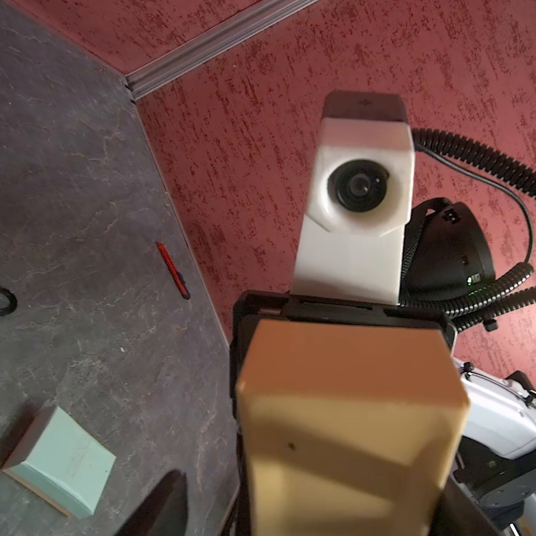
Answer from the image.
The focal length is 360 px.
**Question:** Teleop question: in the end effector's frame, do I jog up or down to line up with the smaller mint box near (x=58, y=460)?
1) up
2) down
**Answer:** 2

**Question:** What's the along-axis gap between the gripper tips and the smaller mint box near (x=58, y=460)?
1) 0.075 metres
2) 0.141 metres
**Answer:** 2

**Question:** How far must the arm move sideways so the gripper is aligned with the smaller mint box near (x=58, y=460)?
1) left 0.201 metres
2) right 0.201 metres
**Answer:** 1

